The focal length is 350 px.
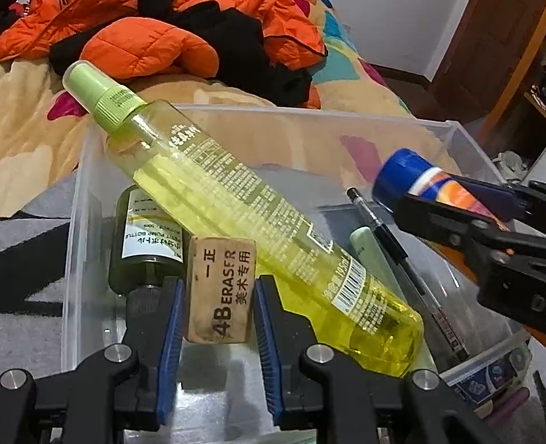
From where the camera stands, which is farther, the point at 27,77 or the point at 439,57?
the point at 439,57

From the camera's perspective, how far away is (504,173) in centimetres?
132.9

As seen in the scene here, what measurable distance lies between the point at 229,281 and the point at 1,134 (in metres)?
0.488

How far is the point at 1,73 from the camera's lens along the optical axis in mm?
455

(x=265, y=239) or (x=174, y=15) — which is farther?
(x=174, y=15)

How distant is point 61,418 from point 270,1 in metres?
0.743

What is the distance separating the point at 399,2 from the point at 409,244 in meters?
2.141

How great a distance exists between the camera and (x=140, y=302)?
5.43 inches

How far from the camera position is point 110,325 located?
15.6 centimetres

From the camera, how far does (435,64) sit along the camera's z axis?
2.192 meters

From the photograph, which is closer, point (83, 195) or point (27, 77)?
point (83, 195)

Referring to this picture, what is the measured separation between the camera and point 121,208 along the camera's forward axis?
160 mm

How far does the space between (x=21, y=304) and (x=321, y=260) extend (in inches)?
5.98

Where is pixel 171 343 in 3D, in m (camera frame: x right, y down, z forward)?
(-0.026, 0.032, 0.084)

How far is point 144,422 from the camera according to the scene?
0.210 feet

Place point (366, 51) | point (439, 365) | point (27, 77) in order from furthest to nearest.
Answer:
point (366, 51) > point (27, 77) > point (439, 365)

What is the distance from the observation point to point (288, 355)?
0.084 meters

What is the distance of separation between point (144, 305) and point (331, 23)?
990 mm

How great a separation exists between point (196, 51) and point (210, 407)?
17.62 inches

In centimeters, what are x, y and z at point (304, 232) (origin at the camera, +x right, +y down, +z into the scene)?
(1.3, 0.4, 14.8)

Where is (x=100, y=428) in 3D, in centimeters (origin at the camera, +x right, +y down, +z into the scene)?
(-3.1, 4.0, 5.2)

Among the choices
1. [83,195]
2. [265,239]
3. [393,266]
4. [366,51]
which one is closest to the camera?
[83,195]

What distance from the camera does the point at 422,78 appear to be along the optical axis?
7.549 feet
